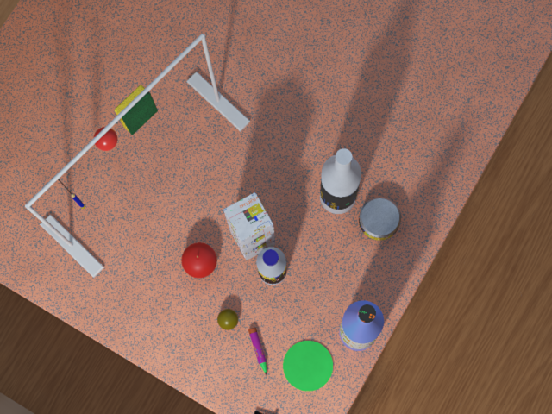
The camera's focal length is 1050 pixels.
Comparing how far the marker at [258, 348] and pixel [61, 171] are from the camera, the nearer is pixel [61, 171].
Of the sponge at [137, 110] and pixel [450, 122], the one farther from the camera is pixel [450, 122].
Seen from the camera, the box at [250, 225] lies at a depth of 1.96 metres.
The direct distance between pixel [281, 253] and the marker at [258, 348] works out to 0.21 metres.
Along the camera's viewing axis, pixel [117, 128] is 2.22 metres out.
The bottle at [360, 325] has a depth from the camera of 1.88 metres.
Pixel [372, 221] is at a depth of 2.13 metres.
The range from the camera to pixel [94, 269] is 2.14 metres.
